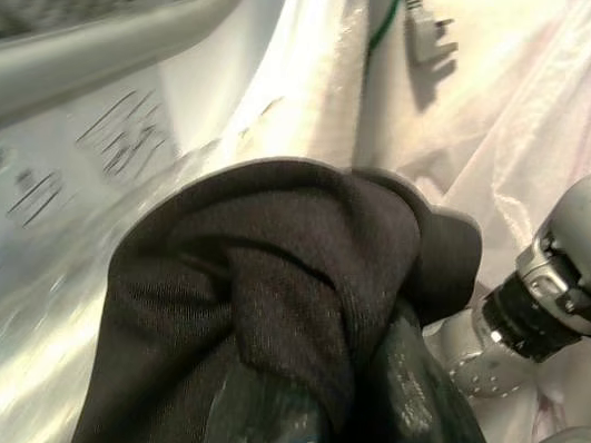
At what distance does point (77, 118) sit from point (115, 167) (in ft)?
0.08

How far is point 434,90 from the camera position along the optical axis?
1.462ft

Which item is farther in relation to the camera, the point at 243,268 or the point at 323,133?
the point at 323,133

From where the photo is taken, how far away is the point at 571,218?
0.24 meters

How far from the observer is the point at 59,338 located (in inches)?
5.96

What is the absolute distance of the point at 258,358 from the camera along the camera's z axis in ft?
0.20

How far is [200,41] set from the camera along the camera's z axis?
0.22 meters

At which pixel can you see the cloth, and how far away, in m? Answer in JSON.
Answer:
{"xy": [259, 284], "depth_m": 0.074}

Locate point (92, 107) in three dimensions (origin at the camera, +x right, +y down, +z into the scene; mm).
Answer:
(-76, -43, 170)

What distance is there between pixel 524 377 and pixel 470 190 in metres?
0.18

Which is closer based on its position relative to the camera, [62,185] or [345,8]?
[62,185]

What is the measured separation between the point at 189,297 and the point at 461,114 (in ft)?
1.35

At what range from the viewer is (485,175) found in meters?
0.41

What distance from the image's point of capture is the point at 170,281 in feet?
0.30

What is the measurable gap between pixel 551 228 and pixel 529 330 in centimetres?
6.2

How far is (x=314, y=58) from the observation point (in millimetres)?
253

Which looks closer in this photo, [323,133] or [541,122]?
[323,133]

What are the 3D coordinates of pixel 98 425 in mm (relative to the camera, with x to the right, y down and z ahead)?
(-45, 46, 100)
